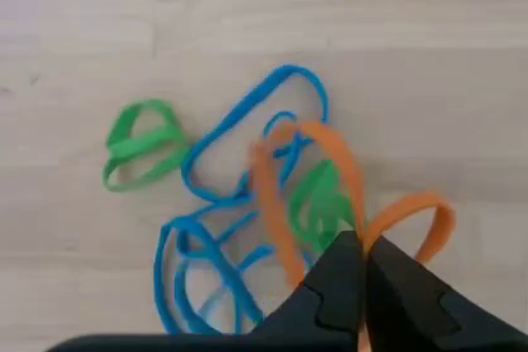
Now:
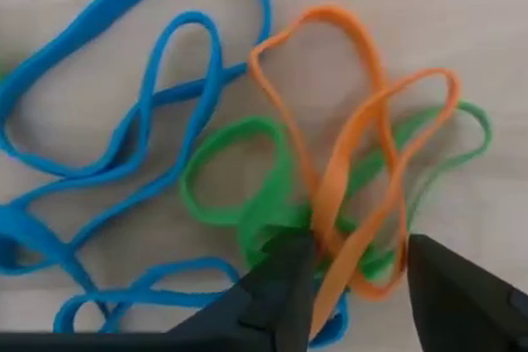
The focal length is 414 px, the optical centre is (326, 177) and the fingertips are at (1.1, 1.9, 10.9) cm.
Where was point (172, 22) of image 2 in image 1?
[273, 117]
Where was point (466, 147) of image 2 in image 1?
[463, 181]
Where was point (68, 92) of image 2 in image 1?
[219, 155]
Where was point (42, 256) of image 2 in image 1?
[202, 246]
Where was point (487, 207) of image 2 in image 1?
[482, 222]
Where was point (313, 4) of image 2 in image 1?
[353, 99]
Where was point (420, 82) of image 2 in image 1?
[423, 142]
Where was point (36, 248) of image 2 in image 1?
[202, 239]
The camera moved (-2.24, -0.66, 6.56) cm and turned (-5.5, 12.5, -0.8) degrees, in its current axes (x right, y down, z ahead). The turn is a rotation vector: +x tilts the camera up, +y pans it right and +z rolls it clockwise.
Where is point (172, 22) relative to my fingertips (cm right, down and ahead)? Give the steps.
In image 1: (273, 117)
Lens distortion: small
Corrected for the turn = (273, 117) rotated by (5.5, -12.5, 0.8) degrees = (176, 70)
Disparity in y = 70 − 22 = 48 px
Pixels from centre = 70 − 177 = -107 px
Depth = (focal length × move down − pixels from centre × move ahead) ÷ disparity = (414 × (-0.66) − (-107) × 6.56) ÷ 48 = (-273.24 − (-701.92)) ÷ 48 = 428.68 ÷ 48 = 8.9 cm
Right of the camera = (x − centre x) × depth ÷ focal length = (172 − 326) × 8.9 ÷ 414 = -3.3 cm
Down from the camera = (y − centre y) × depth ÷ focal length = (22 − 177) × 8.9 ÷ 414 = -3.3 cm
From the fingertips = (right, down, depth) − fingertips = (-3.3, -3.3, 8.9) − (1.1, 1.9, 10.9) = (-4.4, -5.2, -2.0) cm
Between the fingers? no
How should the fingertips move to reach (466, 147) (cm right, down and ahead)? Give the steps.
In image 1: (463, 181)
Lens distortion: small
Corrected for the turn = (463, 181) rotated by (5.5, -12.5, 0.8) degrees = (369, 143)
Disparity in x = 369 − 466 = -97 px
Pixels from centre = 369 − 326 = 43 px
Depth = (focal length × move right − pixels from centre × move ahead) ÷ disparity = (414 × (-2.24) − 43 × 6.56) ÷ (-97) = (-927.36 − 282.08) ÷ (-97) = -1209.44 ÷ (-97) = 12.5 cm
Right of the camera = (x − centre x) × depth ÷ focal length = (466 − 326) × 12.5 ÷ 414 = 4.2 cm
Down from the camera = (y − centre y) × depth ÷ focal length = (147 − 177) × 12.5 ÷ 414 = -0.9 cm
From the fingertips = (right, down, depth) − fingertips = (4.2, -0.9, 12.5) − (1.1, 1.9, 10.9) = (3.1, -2.8, 1.6) cm
Between the fingers? no
